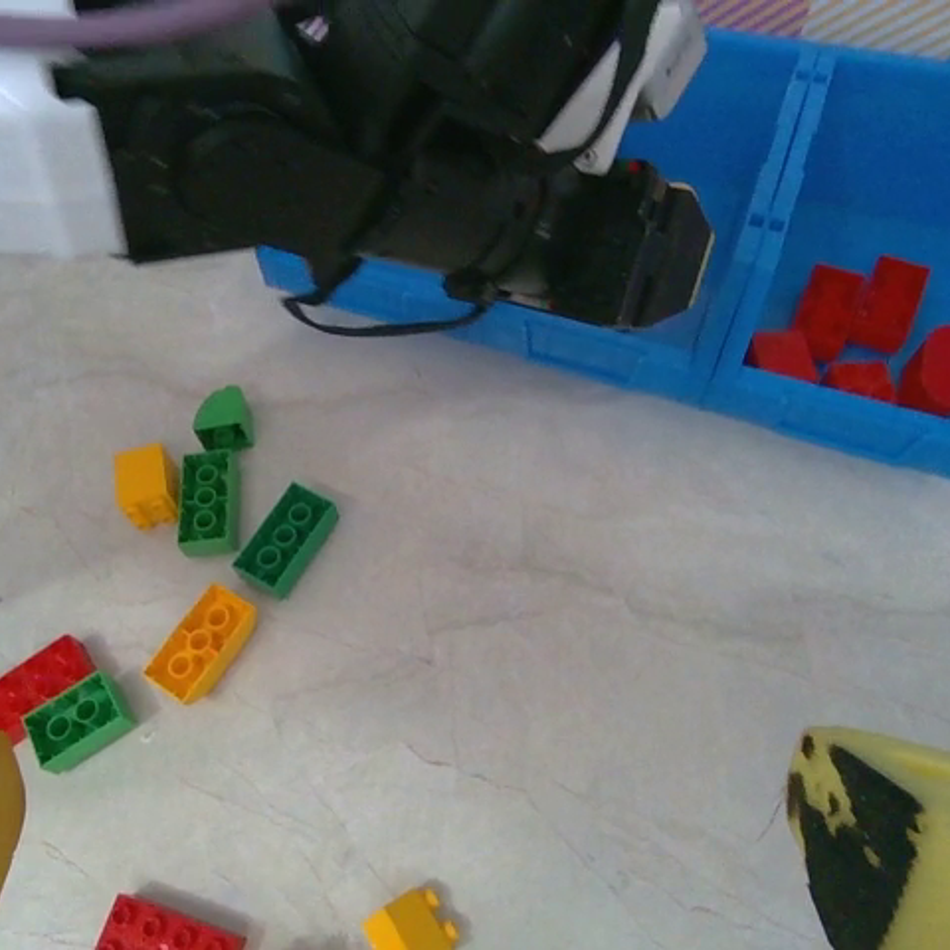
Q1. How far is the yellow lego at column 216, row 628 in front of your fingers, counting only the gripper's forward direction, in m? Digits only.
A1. 0.28

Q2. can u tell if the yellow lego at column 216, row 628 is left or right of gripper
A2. left

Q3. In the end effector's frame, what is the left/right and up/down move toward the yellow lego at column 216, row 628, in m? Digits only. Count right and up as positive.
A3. -0.10, -0.19

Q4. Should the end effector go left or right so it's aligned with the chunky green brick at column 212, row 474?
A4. left

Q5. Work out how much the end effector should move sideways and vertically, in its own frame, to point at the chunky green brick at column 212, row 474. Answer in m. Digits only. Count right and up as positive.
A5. -0.11, -0.14

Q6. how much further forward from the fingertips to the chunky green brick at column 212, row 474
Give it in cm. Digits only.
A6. 37

